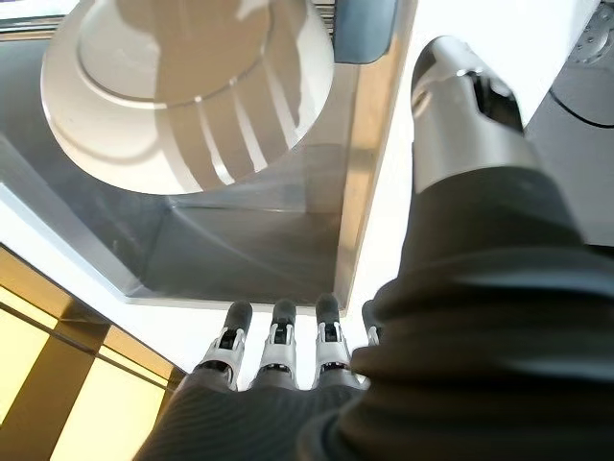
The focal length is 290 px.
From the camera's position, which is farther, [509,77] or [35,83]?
[35,83]

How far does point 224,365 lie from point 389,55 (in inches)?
7.27

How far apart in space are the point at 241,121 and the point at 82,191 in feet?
1.170

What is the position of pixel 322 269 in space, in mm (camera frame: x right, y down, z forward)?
(38, 60, 488)

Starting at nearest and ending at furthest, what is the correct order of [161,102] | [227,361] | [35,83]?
[227,361] < [161,102] < [35,83]

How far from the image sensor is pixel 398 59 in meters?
0.167

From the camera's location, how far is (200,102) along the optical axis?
14.2 centimetres

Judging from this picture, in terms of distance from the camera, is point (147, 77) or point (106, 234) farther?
point (106, 234)

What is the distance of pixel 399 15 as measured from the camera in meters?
0.157

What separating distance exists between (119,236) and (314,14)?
44.3 centimetres

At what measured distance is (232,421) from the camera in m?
0.061

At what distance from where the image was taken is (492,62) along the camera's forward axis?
0.159m

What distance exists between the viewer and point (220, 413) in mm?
62

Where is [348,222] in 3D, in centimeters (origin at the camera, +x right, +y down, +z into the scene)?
(5.4, -1.3, 32.5)

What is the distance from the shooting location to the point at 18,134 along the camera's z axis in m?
0.303

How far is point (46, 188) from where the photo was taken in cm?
35.2

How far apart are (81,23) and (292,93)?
0.376ft

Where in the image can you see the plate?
[181,87]
